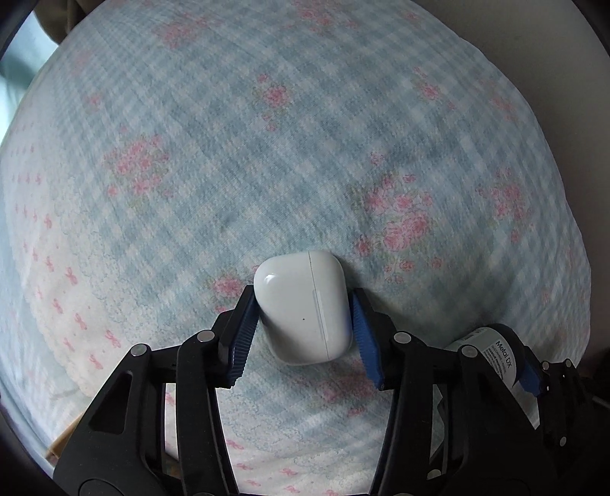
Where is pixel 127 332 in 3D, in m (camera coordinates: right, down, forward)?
(-0.120, 0.066, 0.113)

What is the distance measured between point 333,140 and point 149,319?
0.151 m

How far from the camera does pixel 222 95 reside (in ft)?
0.371

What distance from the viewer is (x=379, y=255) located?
0.386 feet

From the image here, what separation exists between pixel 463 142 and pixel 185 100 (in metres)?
0.177

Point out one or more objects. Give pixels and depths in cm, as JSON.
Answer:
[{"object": "white earbud case", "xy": [303, 305], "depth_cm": 10.4}]

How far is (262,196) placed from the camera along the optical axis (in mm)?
116

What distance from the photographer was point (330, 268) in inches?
4.19

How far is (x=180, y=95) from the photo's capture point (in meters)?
0.113

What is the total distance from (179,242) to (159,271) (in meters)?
0.022

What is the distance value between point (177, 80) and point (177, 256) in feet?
0.374

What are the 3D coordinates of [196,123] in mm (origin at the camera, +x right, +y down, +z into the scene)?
(-62, -63, 113)

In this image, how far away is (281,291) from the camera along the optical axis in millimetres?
104

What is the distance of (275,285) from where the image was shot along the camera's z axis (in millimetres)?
104

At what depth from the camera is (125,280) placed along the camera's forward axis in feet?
0.372
